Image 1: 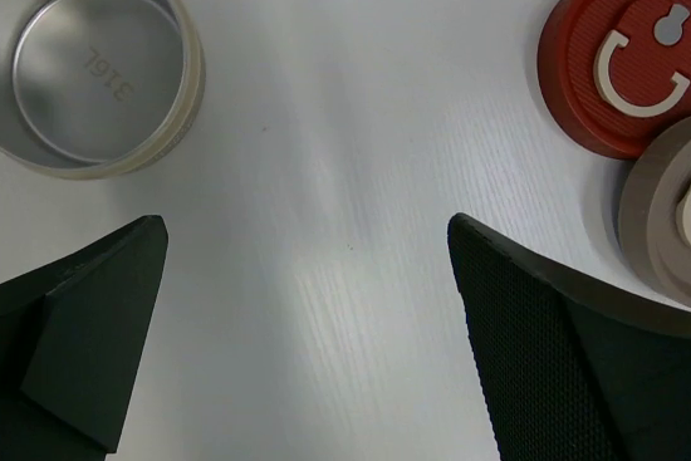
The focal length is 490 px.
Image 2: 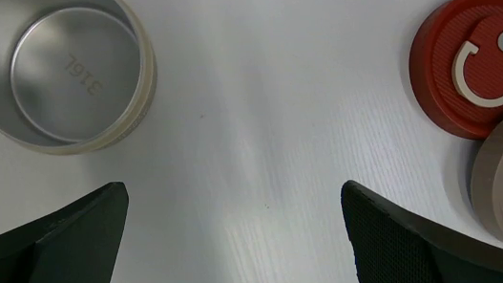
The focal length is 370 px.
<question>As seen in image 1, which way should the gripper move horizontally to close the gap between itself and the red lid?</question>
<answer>Right</answer>
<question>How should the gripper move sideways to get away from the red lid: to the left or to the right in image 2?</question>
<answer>Left</answer>
